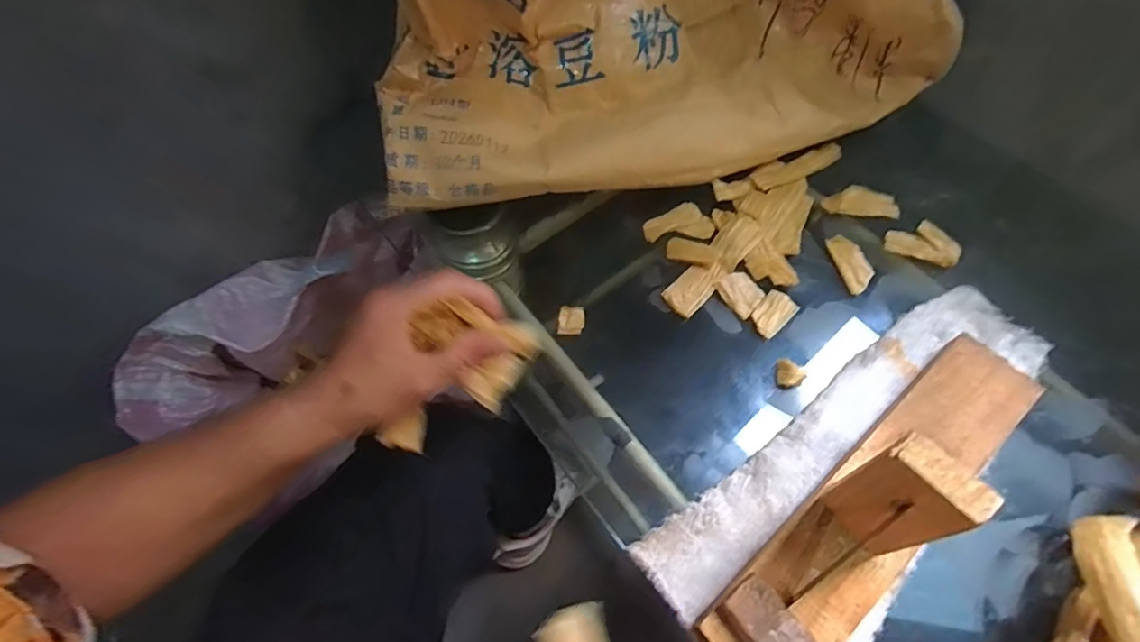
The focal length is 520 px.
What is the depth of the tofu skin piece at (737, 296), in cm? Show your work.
Edge pixels: (723, 276), (755, 308)
True span ≈ 3.6 cm
Span in pixels = sqrt((755 - 723)^2 + (308 - 276)^2) = 45 px
Distance = focal length * true span / span in pixels = 520 * 3.6 / 45 = 41.6 cm
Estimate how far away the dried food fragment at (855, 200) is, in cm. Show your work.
Edge pixels: (819, 202), (898, 206)
True span ≈ 6.8 cm
Span in pixels = sqrt((898 - 819)^2 + (206 - 202)^2) = 79 px
Distance = focal length * true span / span in pixels = 520 * 6.8 / 79 = 44.8 cm
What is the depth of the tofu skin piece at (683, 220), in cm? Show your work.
Edge pixels: (642, 228), (714, 225)
True span ≈ 6.2 cm
Span in pixels = sqrt((714 - 642)^2 + (228 - 225)^2) = 72 px
Distance = focal length * true span / span in pixels = 520 * 6.2 / 72 = 44.8 cm
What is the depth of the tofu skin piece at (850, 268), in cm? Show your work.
Edge pixels: (834, 235), (865, 290)
True span ≈ 5.0 cm
Span in pixels = sqrt((865 - 834)^2 + (290 - 235)^2) = 63 px
Distance = focal length * true span / span in pixels = 520 * 5.0 / 63 = 41.3 cm
